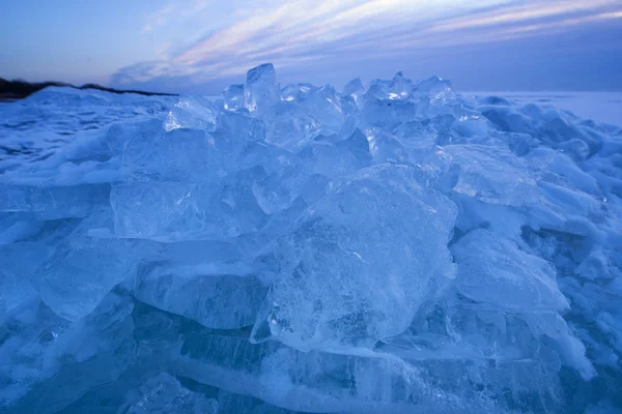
Of the surface at (x=138, y=285) and the ice chunk seen at (x=359, y=262), the camera is farther from the surface at (x=138, y=285).
From the surface at (x=39, y=324) to the ice chunk seen at (x=359, y=262) it is 86.0 centimeters.
The 3D distance between the surface at (x=138, y=285) and the surface at (x=156, y=277) comes to 6.7 centimeters.
In this image, the depth of the surface at (x=156, y=277) is roughly 118.2 centimeters.
